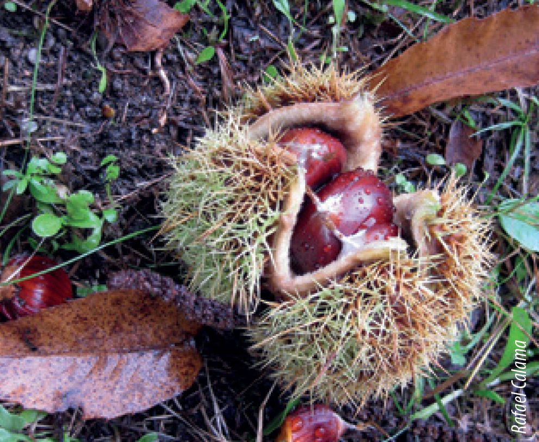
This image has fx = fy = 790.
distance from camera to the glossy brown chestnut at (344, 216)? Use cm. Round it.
Roughly 20 cm from the viewpoint.
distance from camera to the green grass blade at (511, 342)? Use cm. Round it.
Roughly 25 cm from the viewpoint.
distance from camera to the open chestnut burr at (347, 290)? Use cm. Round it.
Roughly 19 cm from the viewpoint.
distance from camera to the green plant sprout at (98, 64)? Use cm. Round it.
Roughly 23 cm from the viewpoint.
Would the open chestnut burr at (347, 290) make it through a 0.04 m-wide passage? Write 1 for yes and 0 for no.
0
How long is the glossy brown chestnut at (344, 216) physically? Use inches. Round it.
1 in.
